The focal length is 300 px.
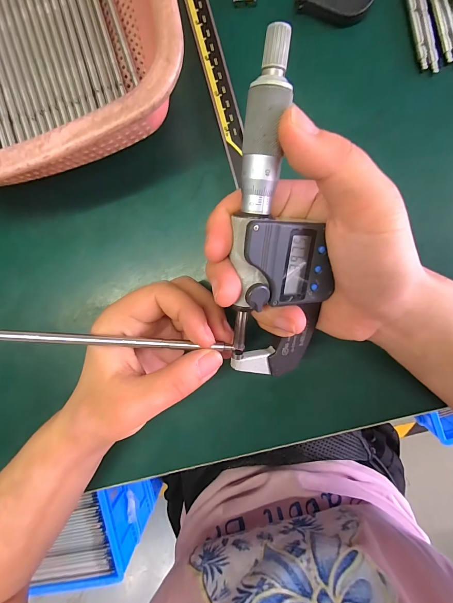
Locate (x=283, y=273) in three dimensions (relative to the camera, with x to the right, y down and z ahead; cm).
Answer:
(2.7, -1.3, 14.1)

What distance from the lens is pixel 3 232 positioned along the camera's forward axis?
0.768ft

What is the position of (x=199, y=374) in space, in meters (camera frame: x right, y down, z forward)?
(-0.014, 0.039, 0.158)

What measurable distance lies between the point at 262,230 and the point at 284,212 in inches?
1.19

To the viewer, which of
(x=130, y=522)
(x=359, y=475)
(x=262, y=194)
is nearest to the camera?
(x=262, y=194)

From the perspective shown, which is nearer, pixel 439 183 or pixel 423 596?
pixel 423 596

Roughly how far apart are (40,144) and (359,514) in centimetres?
32.5

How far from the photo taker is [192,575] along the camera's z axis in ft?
0.692

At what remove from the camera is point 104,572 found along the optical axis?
69.5cm

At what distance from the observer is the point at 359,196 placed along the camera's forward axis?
118 mm

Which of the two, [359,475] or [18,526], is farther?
[359,475]

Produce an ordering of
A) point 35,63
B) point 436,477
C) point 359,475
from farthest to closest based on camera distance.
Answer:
point 436,477 → point 359,475 → point 35,63

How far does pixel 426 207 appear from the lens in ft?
0.730

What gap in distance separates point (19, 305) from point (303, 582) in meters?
0.279

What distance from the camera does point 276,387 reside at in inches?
8.99

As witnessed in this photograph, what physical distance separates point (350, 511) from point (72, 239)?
309 millimetres

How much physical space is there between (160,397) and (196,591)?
0.156 m

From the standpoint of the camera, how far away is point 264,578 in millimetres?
188

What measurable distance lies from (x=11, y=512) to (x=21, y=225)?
0.660 feet

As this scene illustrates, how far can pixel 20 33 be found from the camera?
21.0 cm

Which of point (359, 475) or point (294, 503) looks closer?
point (294, 503)

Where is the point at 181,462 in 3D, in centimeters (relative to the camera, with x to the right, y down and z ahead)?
(-3.6, 12.7, 23.3)

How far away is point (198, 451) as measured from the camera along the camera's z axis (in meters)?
0.232
